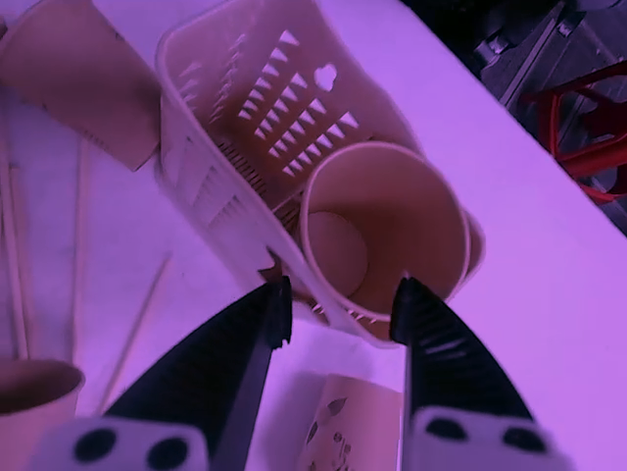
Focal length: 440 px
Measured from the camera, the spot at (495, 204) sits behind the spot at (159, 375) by thirty-two centimetres.
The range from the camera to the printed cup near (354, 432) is twenty-seven centimetres.
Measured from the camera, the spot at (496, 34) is fifty-two centimetres away.
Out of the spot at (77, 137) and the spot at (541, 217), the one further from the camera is the spot at (541, 217).
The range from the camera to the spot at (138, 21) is thirty-two centimetres.
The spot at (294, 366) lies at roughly thirty-two centimetres from the camera.
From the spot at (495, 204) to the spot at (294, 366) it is twenty-four centimetres.
